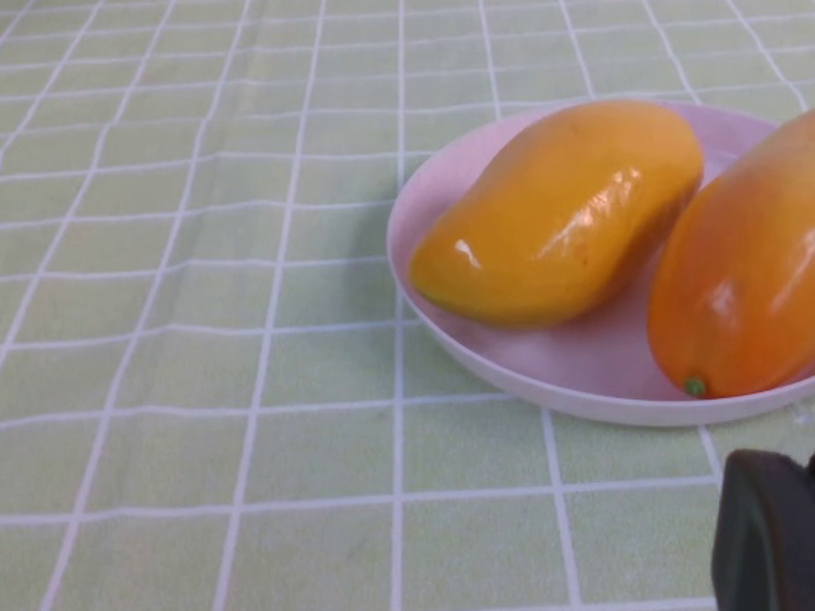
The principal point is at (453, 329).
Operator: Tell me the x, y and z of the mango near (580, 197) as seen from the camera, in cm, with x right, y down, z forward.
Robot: (4.0, -4.2, 27.8)
